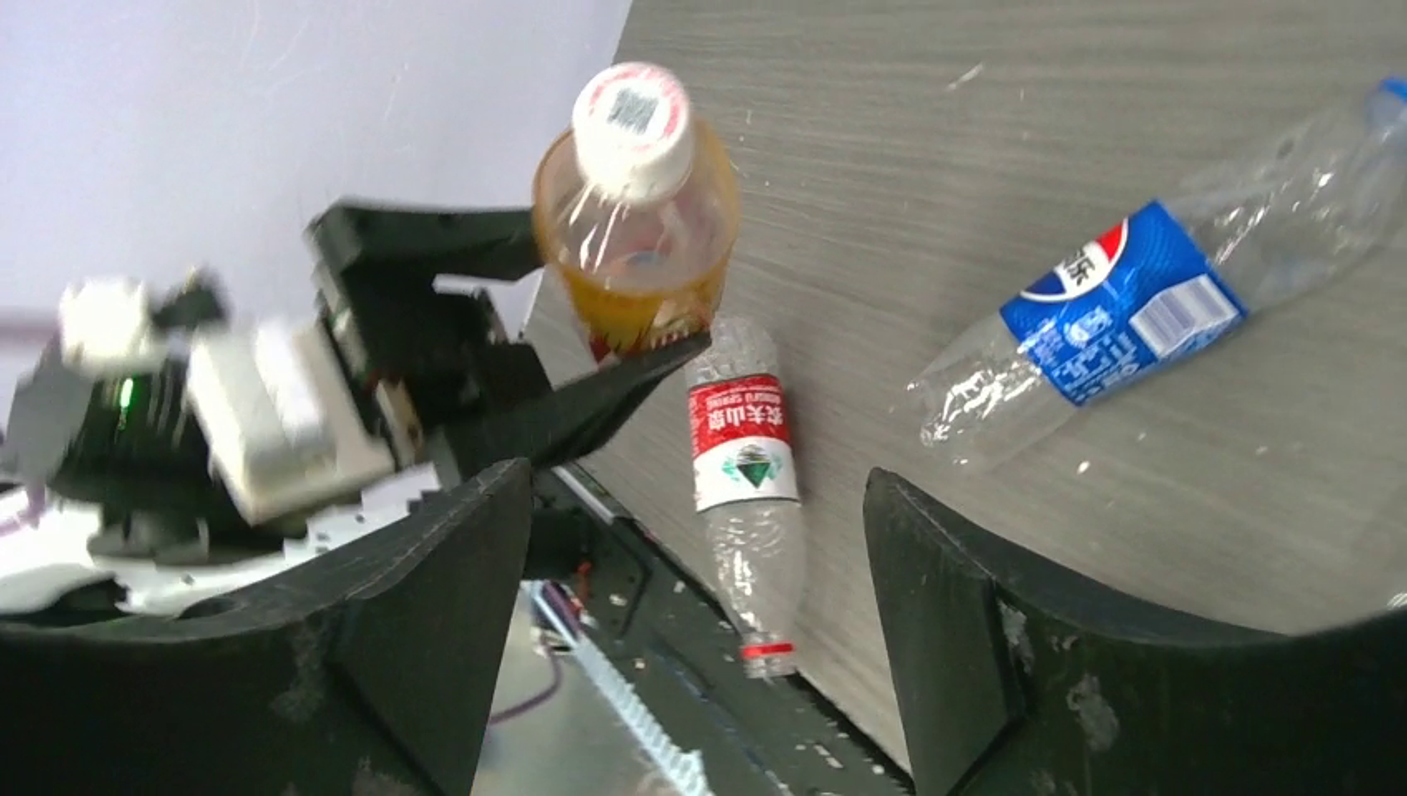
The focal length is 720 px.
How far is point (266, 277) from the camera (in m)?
0.694
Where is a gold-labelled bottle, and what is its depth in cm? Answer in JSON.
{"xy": [632, 186], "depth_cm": 18.4}
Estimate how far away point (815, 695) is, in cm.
44.7
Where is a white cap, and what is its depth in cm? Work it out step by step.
Position in the image: (632, 115)
Endpoints: (633, 63), (633, 203)
Apparent size = 203 - 63 = 140 px
Actual size: about 3.4 cm
Depth = focal length * actual size / apparent size = 720 * 3.4 / 140 = 17.5 cm
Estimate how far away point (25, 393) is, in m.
0.242
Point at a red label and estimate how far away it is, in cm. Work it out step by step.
Position in the image: (735, 407)
Endpoints: (691, 421), (781, 408)
Apparent size = sqrt((781 - 691)^2 + (421 - 408)^2) = 91 px
Actual size: about 5.9 cm
Depth = focal length * actual size / apparent size = 720 * 5.9 / 91 = 46.7 cm
